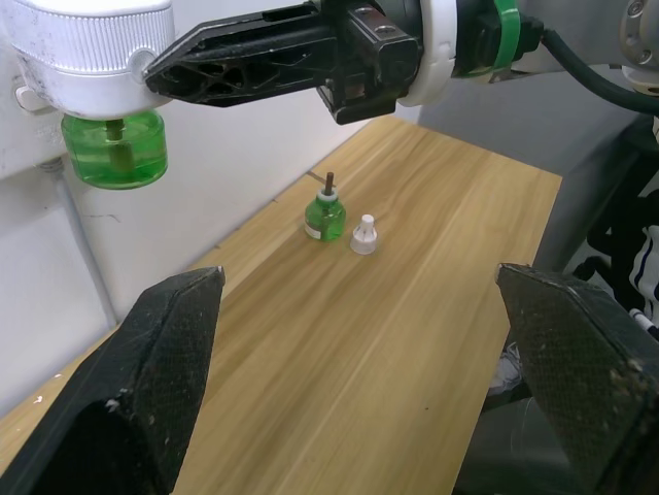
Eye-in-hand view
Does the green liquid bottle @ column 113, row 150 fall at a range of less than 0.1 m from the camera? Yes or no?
no
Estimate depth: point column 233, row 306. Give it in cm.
38 cm
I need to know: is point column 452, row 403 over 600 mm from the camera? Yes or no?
no
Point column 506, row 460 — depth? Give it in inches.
18 in
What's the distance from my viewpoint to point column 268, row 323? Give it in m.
0.37 m
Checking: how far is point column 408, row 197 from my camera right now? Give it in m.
0.52 m
